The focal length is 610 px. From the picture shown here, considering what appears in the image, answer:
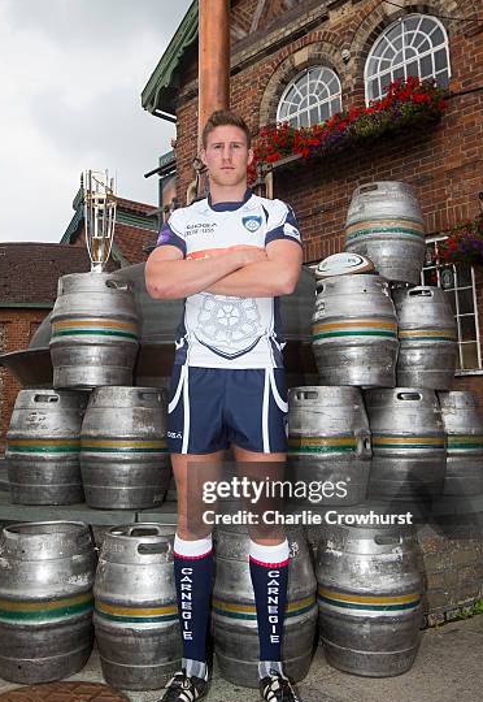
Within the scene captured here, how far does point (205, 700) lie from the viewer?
2509 millimetres

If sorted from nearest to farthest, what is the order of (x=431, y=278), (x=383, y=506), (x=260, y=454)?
(x=260, y=454), (x=383, y=506), (x=431, y=278)

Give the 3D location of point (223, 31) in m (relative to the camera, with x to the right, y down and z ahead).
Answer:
(-0.19, -3.39, 6.60)

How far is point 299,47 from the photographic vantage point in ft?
33.3

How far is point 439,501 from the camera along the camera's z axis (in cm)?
374

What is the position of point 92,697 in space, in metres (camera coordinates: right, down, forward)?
(-0.63, 1.48, 2.57)

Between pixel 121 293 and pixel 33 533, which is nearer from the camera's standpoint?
pixel 33 533

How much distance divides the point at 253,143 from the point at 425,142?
3.03m

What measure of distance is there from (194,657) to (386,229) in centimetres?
310

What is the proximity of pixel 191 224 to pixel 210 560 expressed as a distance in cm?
144

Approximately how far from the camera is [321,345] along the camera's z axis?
379 cm

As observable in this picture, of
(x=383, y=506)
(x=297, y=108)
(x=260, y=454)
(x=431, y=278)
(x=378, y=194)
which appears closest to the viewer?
(x=260, y=454)

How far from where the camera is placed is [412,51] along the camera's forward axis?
8.74m

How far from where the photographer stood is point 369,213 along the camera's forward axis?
4442 mm

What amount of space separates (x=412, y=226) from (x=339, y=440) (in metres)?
1.90

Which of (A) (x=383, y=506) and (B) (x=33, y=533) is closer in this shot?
(B) (x=33, y=533)

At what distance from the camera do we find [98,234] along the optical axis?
712 cm

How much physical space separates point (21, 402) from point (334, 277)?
207 cm

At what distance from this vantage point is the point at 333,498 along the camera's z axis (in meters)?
3.42

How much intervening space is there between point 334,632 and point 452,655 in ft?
2.33

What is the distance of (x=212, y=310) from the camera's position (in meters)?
2.53

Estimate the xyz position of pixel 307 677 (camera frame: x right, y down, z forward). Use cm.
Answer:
(30, 150, 276)

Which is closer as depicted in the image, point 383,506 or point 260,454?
point 260,454
